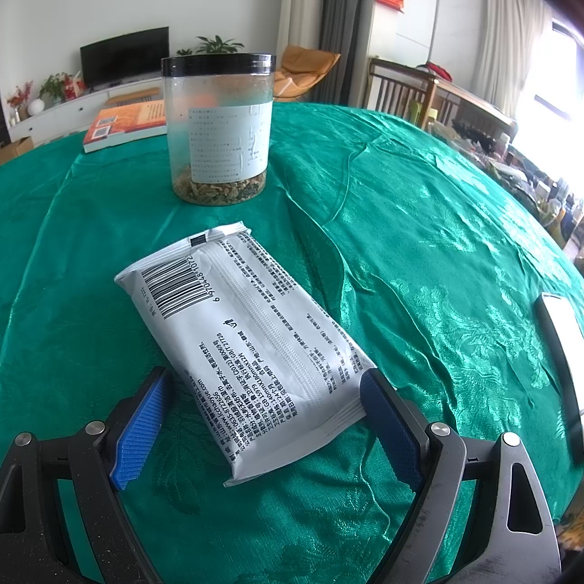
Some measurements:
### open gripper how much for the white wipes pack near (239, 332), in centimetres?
I'd estimate 6.8 centimetres.

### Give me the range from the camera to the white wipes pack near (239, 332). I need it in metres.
The depth is 0.114 metres.

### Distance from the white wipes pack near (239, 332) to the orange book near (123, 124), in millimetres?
About 383 millimetres, straight-line.

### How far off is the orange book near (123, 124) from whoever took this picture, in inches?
12.2 inches or so.

